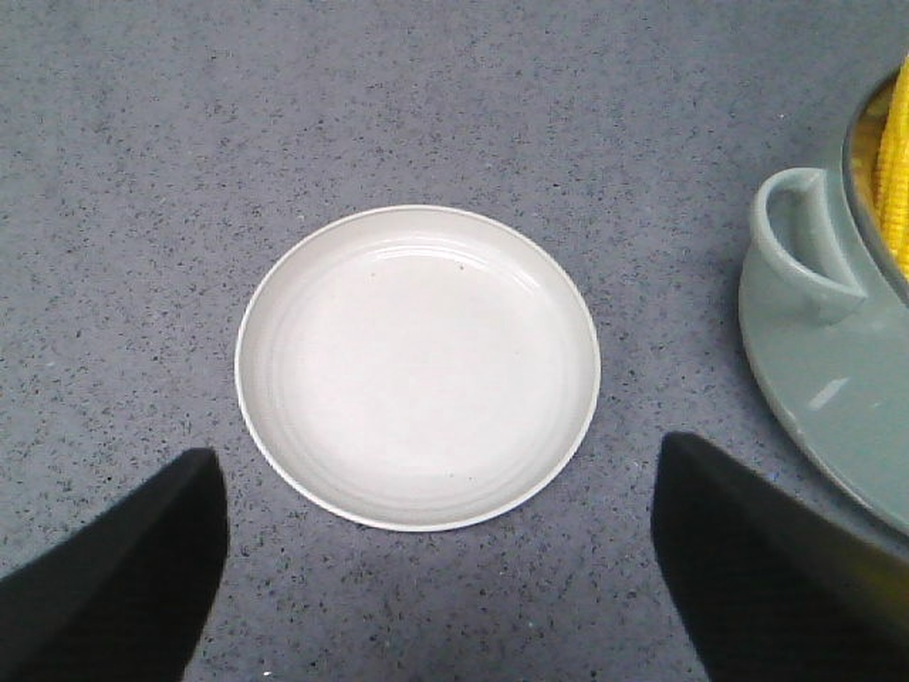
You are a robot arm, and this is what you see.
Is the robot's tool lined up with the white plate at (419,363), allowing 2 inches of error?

Nope.

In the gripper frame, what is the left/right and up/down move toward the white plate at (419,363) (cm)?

Left by 0.7 centimeters, then down by 10.2 centimeters.

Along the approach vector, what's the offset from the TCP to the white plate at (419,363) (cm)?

25.9 centimeters.

